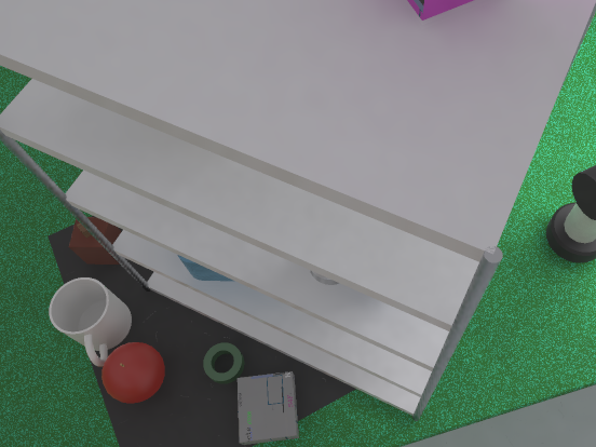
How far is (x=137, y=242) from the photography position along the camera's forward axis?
31.09 inches

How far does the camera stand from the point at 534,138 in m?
0.332

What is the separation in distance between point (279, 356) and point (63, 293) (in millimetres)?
310

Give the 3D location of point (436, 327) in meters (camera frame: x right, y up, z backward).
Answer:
(0.133, -0.100, -0.561)

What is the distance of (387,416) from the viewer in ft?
2.630

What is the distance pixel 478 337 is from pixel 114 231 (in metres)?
0.564

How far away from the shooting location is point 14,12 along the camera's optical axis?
41.7 cm

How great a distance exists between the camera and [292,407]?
31.24 inches

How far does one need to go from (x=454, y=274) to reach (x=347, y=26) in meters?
0.196

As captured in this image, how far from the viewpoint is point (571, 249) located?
84.3 cm

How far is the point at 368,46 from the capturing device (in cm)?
37.5

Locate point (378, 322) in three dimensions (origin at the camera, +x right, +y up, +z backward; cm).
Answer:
(7.8, -9.5, -56.9)

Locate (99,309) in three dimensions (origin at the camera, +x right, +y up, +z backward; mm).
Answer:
(-292, -128, -912)

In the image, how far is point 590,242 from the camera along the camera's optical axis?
2.767 ft

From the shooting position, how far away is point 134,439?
0.825 meters
